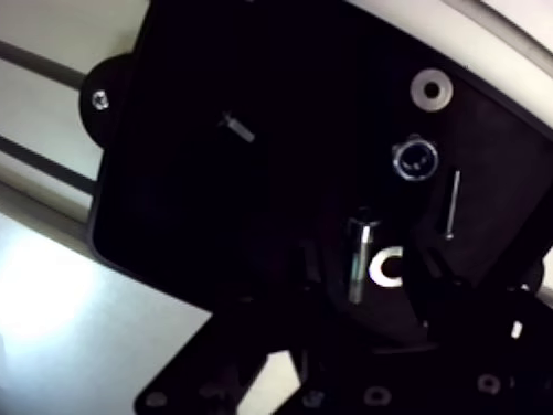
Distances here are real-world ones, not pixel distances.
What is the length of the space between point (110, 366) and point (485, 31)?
0.910ft

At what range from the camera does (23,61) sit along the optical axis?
17.2 cm

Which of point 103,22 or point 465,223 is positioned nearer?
point 103,22

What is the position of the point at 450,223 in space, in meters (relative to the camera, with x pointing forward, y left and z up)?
(0.178, -0.078, -0.007)

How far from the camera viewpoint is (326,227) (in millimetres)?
188

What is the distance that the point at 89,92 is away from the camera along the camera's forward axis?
16.5 centimetres

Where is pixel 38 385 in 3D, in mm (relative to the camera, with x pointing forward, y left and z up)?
(270, 186, -138)

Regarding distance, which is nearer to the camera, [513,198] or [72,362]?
[513,198]

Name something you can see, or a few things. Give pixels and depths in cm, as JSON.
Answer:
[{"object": "black tray", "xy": [188, 166], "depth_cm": 18.0}]

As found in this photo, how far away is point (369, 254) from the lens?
7.34 inches

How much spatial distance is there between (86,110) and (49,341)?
16.4cm

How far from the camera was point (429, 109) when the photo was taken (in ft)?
0.521

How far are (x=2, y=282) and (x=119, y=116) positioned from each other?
150 millimetres

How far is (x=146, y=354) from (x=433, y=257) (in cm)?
17.5

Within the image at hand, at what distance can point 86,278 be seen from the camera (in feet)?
0.689

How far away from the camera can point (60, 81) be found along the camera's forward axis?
175mm

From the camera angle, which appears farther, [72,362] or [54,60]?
[72,362]

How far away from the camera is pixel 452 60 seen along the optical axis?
148 millimetres
